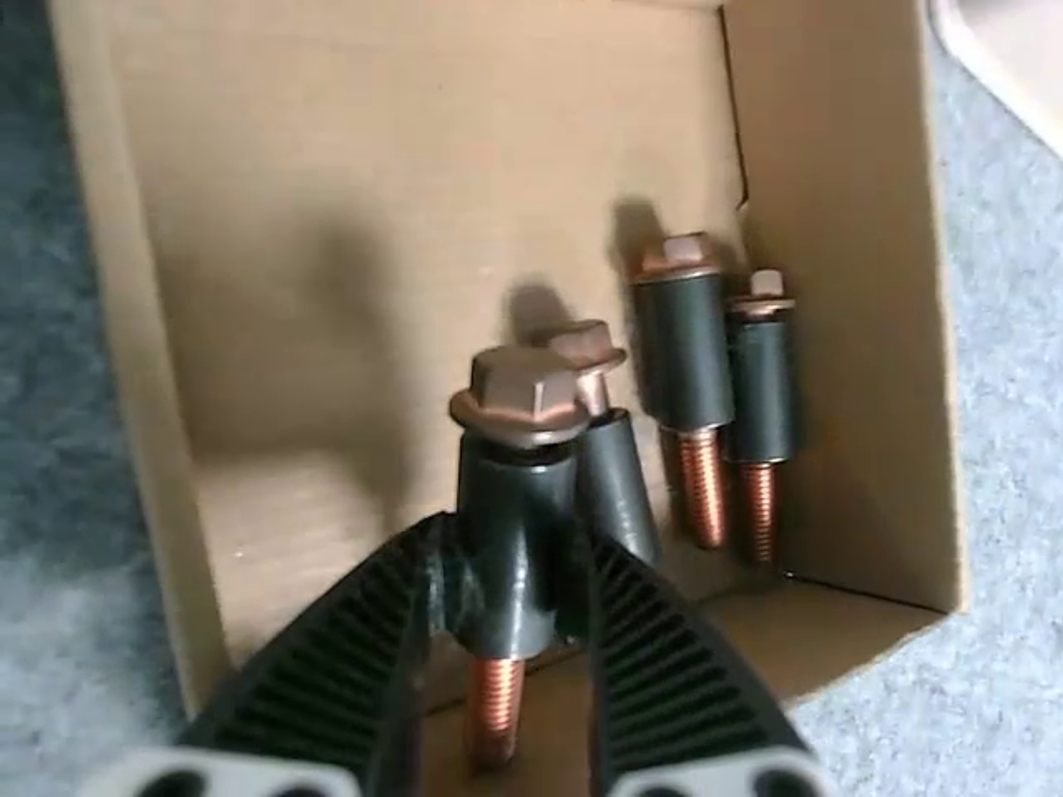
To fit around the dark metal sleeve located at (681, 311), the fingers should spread 2 centimeters.
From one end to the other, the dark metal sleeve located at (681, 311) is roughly 4 centimeters.
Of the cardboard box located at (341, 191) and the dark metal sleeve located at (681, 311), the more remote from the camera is the dark metal sleeve.
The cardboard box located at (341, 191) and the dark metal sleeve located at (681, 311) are 8 centimeters apart.
